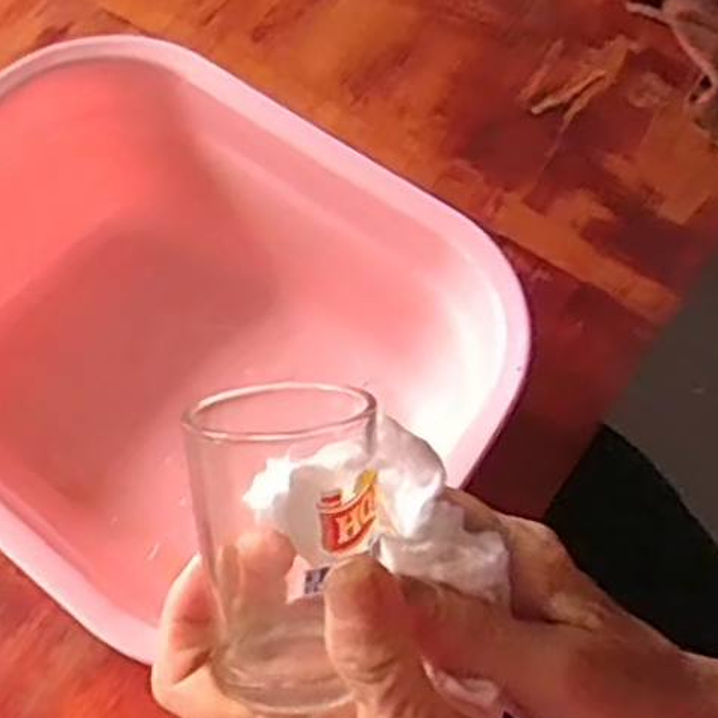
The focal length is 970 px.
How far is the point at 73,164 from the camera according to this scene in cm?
51.8

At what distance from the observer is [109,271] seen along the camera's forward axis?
53.3 cm

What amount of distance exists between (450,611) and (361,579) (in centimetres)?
3.8

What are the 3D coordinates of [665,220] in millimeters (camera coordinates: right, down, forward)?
(180, -82, 584)

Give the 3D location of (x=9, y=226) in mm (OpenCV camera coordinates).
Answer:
(-184, -70, 503)

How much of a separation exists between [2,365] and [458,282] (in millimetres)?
236

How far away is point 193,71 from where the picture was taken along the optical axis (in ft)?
1.573

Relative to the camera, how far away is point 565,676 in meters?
0.278

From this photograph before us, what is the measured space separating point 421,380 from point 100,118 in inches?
8.68

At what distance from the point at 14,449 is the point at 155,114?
19.0cm

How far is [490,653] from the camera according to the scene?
0.903ft

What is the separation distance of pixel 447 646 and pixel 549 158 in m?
0.405

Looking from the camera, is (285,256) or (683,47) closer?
(285,256)

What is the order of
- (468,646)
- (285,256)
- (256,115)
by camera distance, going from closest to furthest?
(468,646) < (256,115) < (285,256)

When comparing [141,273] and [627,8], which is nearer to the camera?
[141,273]

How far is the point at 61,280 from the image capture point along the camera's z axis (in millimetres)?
521

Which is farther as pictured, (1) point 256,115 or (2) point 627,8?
(2) point 627,8

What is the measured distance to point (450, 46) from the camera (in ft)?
2.071

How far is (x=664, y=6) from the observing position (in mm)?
647

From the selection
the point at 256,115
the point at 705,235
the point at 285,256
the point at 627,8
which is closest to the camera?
the point at 256,115

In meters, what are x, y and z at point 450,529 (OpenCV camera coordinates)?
(0.027, 0.050, 0.288)

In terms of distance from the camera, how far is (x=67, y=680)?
464mm

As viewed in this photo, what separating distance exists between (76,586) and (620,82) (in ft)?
1.522
